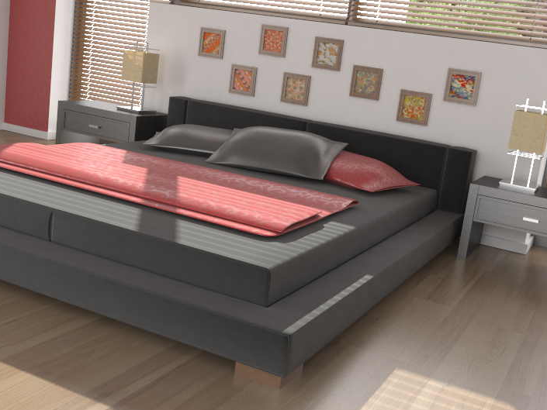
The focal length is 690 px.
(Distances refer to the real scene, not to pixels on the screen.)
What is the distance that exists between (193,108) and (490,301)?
2.53m

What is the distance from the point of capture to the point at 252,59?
15.4 feet

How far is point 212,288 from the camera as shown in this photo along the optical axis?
91.0 inches

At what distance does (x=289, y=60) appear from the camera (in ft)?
15.0

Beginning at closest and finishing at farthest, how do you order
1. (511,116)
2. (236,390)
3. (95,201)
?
(236,390)
(95,201)
(511,116)

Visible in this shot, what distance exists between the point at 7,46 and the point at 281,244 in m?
4.33

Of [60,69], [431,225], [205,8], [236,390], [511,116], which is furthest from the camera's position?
[60,69]

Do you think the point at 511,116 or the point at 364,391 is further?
the point at 511,116

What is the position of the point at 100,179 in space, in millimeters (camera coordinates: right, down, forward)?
(-732, -110, 2971)

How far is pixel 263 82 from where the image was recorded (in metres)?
4.70

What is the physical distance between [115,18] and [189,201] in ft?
10.8

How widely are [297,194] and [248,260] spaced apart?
3.28 ft

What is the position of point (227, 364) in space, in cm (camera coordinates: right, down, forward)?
(-14, 51, 221)

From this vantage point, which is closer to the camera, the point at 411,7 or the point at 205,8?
the point at 411,7

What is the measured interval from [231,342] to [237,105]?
293cm

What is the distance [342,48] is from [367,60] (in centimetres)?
19

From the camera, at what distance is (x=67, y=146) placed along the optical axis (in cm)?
373

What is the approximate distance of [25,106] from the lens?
19.4 ft

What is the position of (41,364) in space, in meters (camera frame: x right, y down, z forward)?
(-0.68, 0.47, 2.08)

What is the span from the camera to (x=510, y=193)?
11.8 feet

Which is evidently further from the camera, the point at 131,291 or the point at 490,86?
the point at 490,86

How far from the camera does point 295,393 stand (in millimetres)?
2078

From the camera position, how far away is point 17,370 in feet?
6.69
